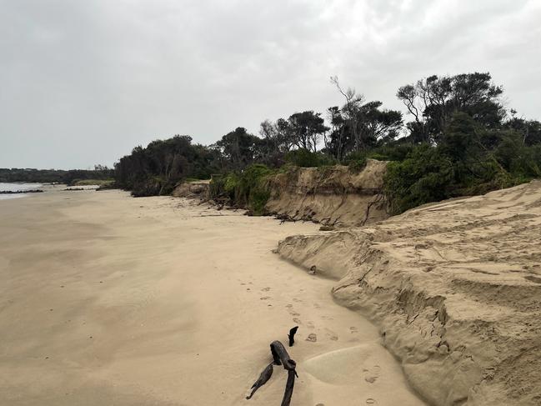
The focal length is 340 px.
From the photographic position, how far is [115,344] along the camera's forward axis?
385cm

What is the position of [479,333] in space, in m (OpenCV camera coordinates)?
(1.54, 0.96, 2.49)

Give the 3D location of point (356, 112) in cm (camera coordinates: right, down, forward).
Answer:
(822, -863, 3243)

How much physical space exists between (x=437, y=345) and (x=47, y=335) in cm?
437

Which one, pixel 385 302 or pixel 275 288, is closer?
pixel 385 302

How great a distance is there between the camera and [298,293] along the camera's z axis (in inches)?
195

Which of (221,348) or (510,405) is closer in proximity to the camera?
(510,405)

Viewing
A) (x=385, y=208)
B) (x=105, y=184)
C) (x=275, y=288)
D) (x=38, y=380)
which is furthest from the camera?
(x=105, y=184)

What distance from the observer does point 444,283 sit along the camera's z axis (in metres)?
3.36

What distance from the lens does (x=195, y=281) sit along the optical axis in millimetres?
5845

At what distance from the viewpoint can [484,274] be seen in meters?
3.27

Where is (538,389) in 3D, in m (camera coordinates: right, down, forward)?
(1.57, 1.09, 1.97)

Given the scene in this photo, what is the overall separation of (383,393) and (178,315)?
9.28 feet

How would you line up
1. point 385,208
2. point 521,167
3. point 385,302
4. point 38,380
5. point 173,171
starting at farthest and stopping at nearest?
point 173,171 > point 385,208 > point 521,167 > point 385,302 > point 38,380

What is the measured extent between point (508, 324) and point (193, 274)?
16.2 ft

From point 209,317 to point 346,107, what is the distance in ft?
104

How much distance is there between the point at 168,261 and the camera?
7260 mm

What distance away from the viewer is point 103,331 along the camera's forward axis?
4.21m

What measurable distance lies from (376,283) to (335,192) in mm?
8459

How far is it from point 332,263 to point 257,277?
1285 mm

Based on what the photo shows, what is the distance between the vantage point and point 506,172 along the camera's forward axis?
25.9 feet

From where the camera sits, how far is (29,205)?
2508cm

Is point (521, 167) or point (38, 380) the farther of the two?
point (521, 167)
